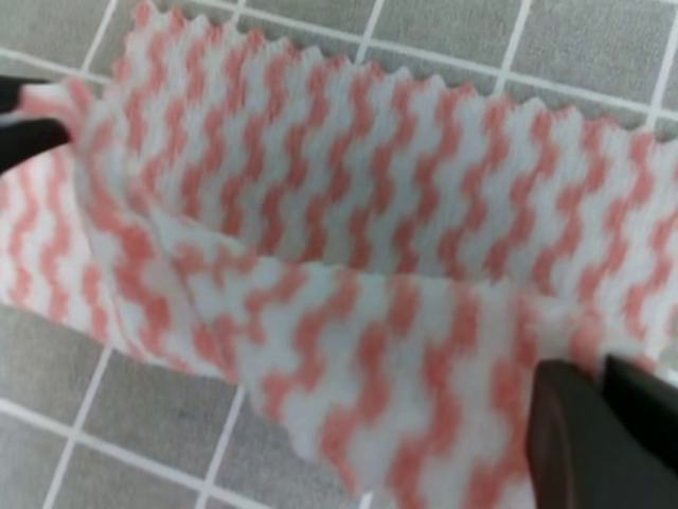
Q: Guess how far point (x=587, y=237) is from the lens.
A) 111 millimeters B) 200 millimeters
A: B
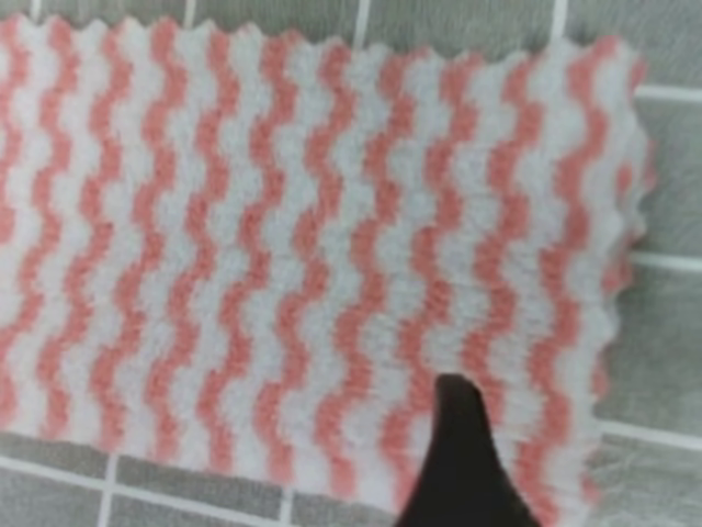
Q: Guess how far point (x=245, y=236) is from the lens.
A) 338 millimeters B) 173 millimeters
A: B
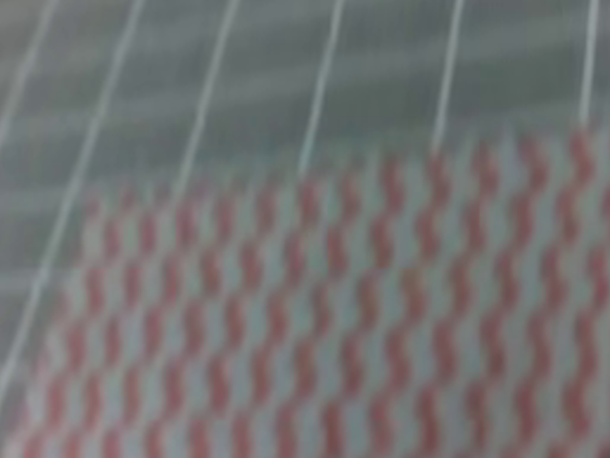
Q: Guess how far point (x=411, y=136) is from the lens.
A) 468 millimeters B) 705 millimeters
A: A
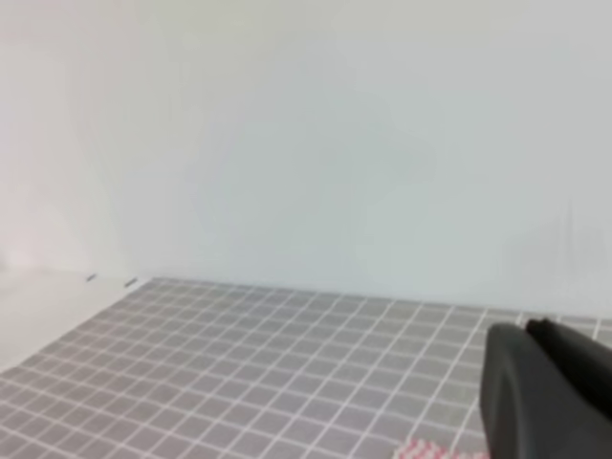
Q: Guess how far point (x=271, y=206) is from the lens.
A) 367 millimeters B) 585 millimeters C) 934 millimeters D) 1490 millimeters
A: C
